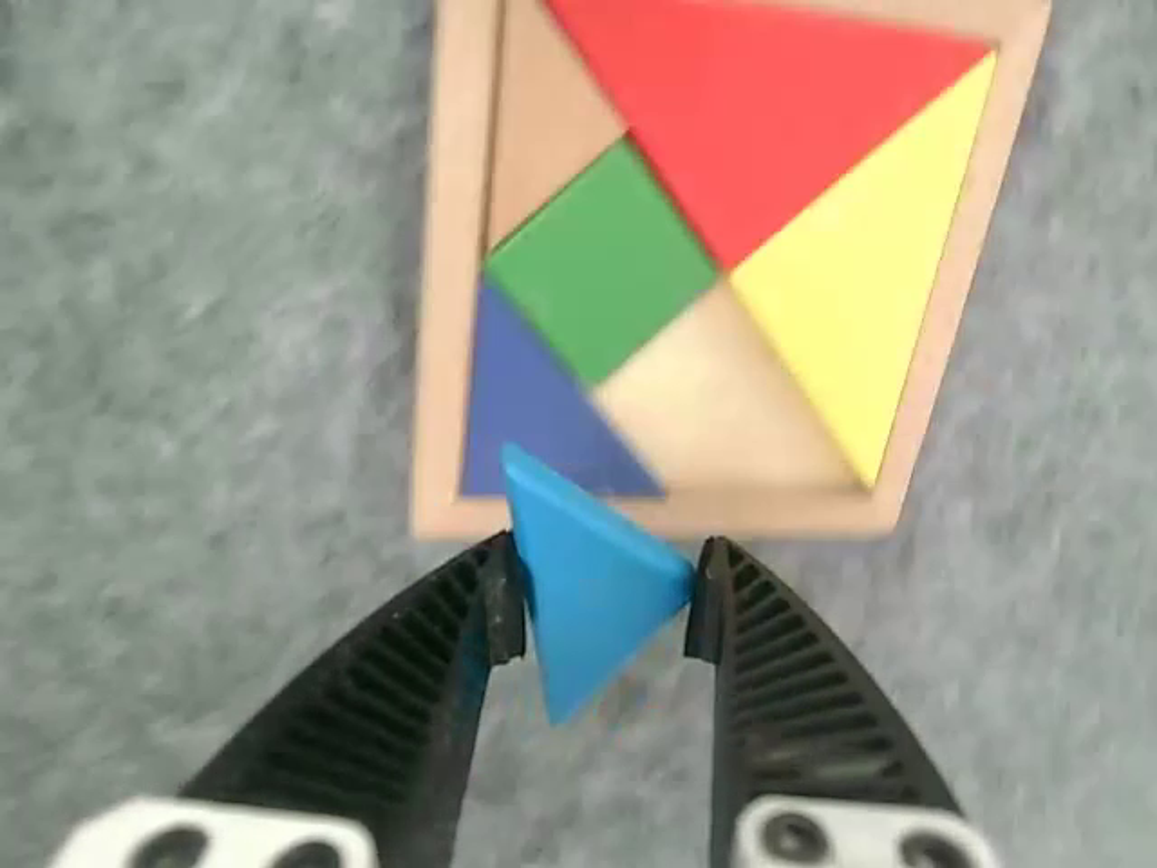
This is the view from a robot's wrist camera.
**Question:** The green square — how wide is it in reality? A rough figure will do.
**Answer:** 39 mm

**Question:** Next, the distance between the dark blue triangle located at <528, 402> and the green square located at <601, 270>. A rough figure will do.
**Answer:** 33 mm

